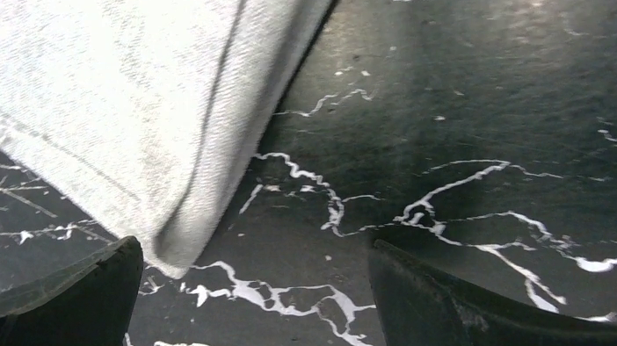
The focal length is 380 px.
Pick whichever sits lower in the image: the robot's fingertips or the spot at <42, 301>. In the image, the spot at <42, 301> appears lower than the robot's fingertips.
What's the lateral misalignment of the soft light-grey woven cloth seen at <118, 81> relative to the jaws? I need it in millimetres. Relative to the jaws, the side-to-side position of the soft light-grey woven cloth seen at <118, 81> is 58 millimetres left.
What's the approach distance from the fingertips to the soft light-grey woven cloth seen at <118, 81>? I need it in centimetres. The fingertips would draw even with the soft light-grey woven cloth seen at <118, 81> after a forward move of 6.0 centimetres.
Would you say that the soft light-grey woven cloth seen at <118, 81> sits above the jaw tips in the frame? Yes.
